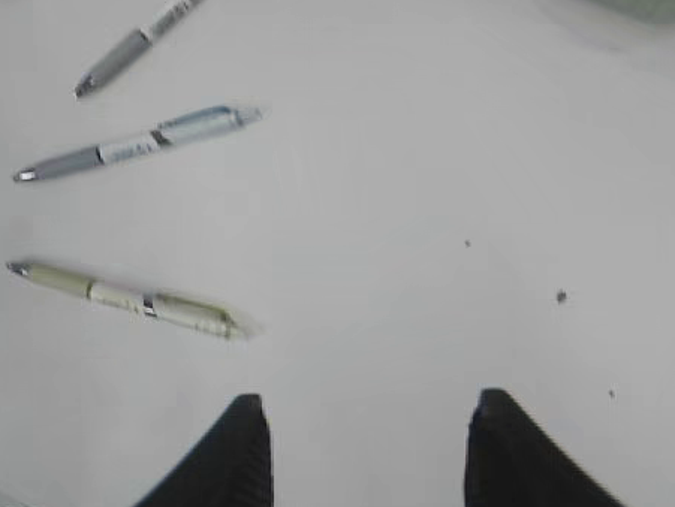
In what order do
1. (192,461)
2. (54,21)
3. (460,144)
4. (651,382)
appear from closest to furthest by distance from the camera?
(192,461), (651,382), (460,144), (54,21)

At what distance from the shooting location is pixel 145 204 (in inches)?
17.29

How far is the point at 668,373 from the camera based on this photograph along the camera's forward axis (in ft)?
1.258

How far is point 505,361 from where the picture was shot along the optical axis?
0.397 meters

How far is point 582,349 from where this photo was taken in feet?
1.284

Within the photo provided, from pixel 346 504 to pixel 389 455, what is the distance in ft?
0.117

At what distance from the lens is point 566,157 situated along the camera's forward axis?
0.406 m

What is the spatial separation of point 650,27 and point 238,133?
241 millimetres

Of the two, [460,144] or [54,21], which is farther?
[54,21]

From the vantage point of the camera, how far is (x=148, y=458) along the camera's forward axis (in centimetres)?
42.0

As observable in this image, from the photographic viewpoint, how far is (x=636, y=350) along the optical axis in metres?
0.387

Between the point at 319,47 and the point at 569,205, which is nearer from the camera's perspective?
the point at 569,205

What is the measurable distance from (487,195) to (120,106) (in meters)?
0.224

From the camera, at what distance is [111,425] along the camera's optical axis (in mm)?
425

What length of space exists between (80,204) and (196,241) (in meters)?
0.075

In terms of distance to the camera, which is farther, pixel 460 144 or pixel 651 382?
pixel 460 144

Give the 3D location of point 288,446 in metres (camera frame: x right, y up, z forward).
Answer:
(-0.027, -0.107, 0.409)

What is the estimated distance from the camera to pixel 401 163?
1.377 feet

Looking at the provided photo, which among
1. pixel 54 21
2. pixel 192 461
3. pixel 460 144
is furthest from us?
pixel 54 21

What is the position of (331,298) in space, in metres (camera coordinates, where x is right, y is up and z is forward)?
(-0.003, -0.025, 0.416)

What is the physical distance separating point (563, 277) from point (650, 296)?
4.6 centimetres

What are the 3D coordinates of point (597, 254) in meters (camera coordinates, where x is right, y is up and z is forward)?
(0.143, -0.001, 0.397)

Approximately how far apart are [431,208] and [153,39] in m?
0.195
